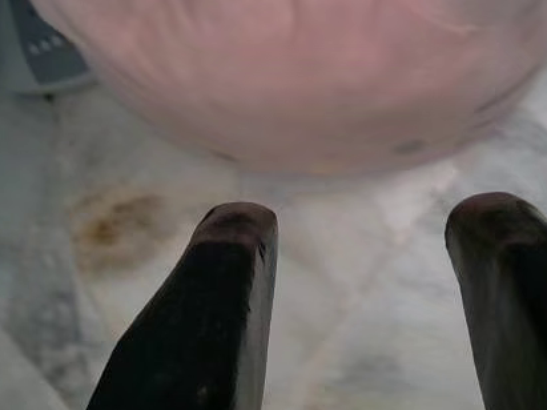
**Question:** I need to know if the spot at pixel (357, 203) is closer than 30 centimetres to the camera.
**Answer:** Nope

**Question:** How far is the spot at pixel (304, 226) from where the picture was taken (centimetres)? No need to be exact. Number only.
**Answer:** 67

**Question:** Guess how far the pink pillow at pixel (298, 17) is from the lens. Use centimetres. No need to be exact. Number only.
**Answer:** 35

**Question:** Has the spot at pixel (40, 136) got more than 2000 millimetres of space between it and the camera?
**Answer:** Nope

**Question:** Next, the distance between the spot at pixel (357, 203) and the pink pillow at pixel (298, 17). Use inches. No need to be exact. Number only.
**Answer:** 13

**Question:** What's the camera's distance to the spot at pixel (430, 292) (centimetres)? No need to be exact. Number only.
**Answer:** 62

